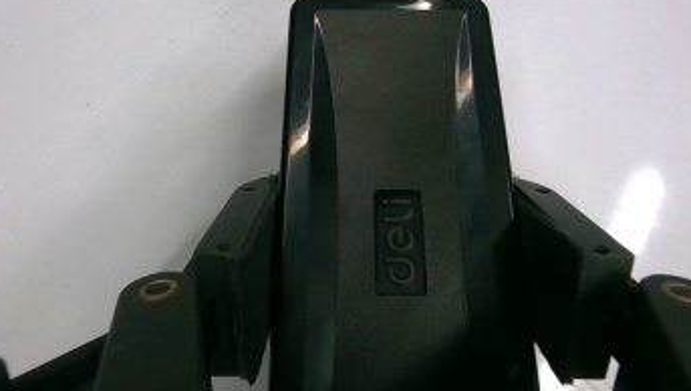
what's the gap in depth from point <530, 309> to point <156, 65>
Roughly 6.9 cm.

How much distance lies between point <87, 206> and point <244, 83>, point to point?
Roughly 6.0 cm.

What is the distance between the camera and point <254, 79>?
Roughly 14.4 cm.

So how far away from us is point <198, 138> in this picture?
Roughly 13.6 cm.

Calculate the distance from point <254, 79> to point <198, 138>.
Roughly 2.7 cm.

From this vantage point, how far off is point <87, 206>?
Roughly 12.9 cm.

